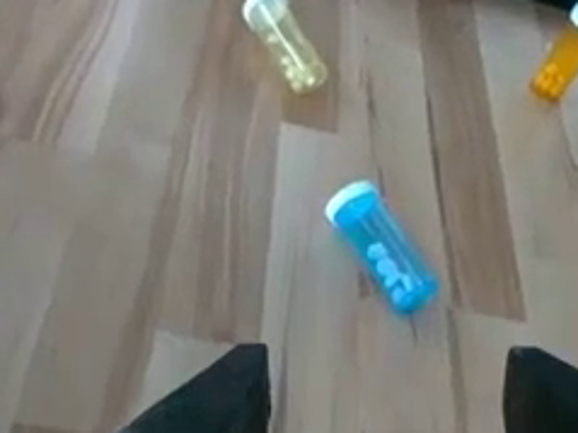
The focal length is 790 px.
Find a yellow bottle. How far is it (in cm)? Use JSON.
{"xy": [267, 10], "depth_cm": 45.0}
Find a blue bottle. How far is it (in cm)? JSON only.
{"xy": [359, 216], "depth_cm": 37.6}
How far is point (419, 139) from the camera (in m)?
0.45
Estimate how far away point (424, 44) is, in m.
0.51
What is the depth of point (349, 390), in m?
0.34
